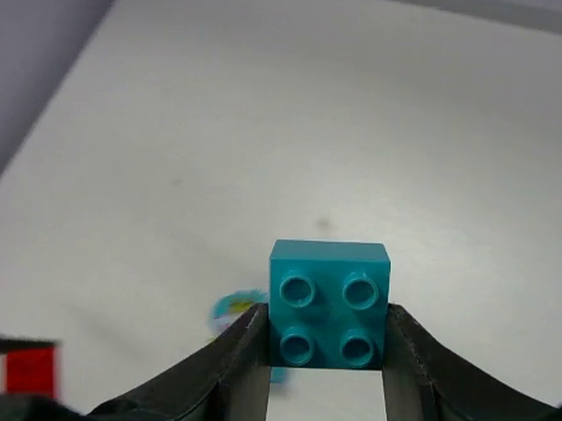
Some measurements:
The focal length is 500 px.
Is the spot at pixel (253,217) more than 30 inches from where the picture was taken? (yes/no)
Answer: No.
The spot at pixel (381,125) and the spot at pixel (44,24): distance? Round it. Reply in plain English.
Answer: Estimated: 21 inches.
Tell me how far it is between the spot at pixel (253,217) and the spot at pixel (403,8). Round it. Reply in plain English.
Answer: About 11 inches, straight-line.
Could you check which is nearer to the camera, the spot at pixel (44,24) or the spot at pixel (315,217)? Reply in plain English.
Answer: The spot at pixel (315,217) is closest.
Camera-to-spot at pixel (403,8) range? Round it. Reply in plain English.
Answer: 21 inches from the camera.
